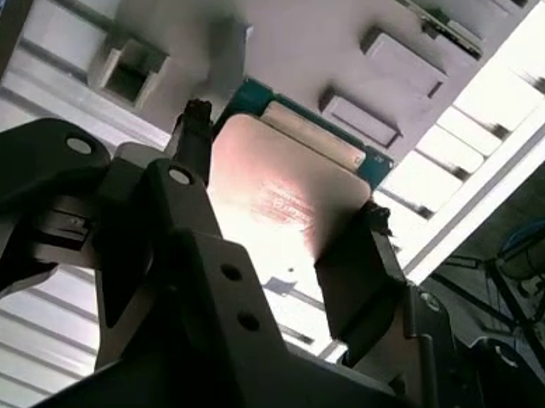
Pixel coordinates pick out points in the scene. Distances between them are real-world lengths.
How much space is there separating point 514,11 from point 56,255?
31.7 centimetres

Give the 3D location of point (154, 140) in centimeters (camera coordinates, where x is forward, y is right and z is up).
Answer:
(40.0, -8.5, 4.5)

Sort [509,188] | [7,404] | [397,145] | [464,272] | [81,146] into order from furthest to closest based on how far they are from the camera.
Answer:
[464,272] > [7,404] > [509,188] > [397,145] > [81,146]

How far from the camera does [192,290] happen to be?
8.1 centimetres

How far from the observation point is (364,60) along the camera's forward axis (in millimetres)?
369

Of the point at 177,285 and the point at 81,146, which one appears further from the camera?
the point at 81,146

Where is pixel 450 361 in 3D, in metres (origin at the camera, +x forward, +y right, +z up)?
(0.099, 0.031, -0.028)

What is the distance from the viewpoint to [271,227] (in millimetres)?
149

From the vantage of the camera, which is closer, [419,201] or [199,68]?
[199,68]

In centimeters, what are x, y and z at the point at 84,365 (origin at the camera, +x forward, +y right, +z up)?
(51.6, -17.9, -15.4)

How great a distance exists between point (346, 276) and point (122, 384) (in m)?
0.084

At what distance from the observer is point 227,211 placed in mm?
145

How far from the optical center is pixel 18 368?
1.696 ft

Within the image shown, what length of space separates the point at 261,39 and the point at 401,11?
0.088m

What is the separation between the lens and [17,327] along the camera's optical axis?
489 millimetres

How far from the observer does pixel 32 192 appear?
0.089m

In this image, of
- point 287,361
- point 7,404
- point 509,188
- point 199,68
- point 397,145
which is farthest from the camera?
point 7,404

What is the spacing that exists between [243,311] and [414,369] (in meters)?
0.035

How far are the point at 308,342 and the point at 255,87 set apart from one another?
0.406 m

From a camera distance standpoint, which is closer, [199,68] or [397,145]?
[199,68]

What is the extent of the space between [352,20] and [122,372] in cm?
32.3

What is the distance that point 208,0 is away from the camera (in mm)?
346

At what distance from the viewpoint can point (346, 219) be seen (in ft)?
0.490
